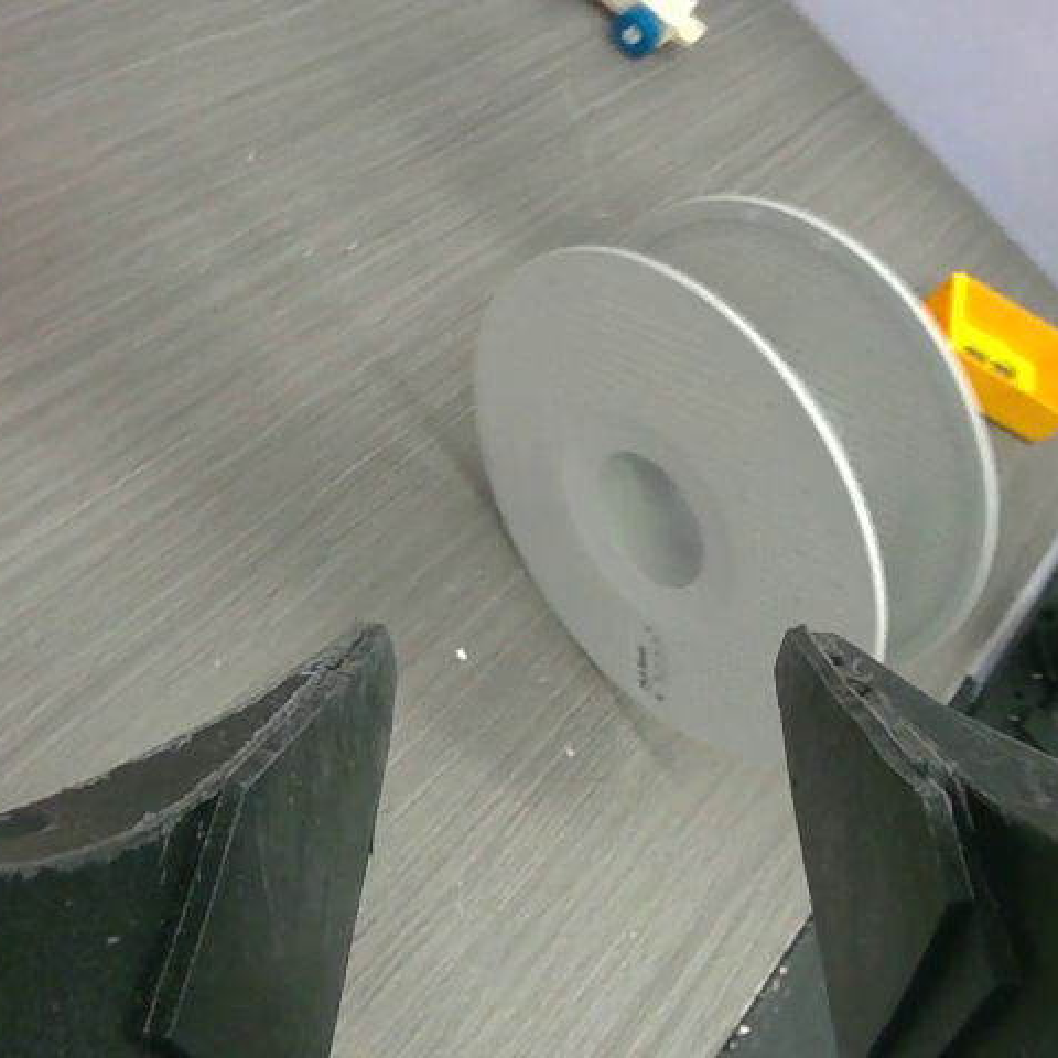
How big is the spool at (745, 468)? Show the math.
Real span ≈ 15.2 cm
Opposite edges: (581, 248), (886, 656)
Span in pixels = √((886 - 581)² + (656 - 248)²) = 509 px
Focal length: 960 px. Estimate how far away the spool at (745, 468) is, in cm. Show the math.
Depth = focal length · real span / span in pixels = 960 · 15.2 / 509 = 28.7 cm
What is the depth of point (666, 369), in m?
0.29
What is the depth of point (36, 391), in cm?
37.6
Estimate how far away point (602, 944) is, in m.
0.38
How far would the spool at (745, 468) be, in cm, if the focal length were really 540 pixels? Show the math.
Depth = focal length · real span / span in pixels = 540 · 15.2 / 509 = 16.1 cm
